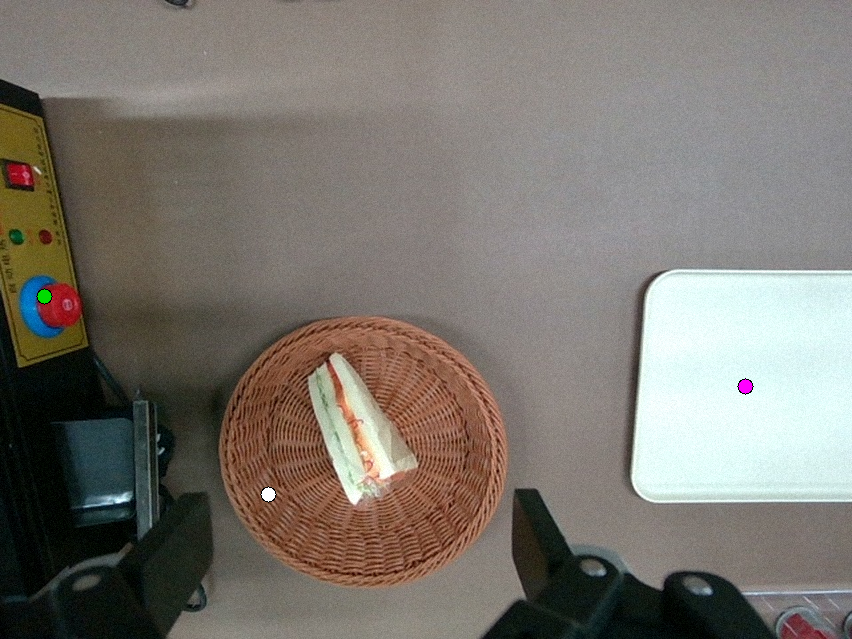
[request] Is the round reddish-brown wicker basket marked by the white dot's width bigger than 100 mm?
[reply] yes
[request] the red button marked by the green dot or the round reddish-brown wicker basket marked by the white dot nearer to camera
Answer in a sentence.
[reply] The red button is closer.
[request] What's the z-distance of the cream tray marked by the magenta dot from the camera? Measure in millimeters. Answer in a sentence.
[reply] Its depth is about 573 mm.
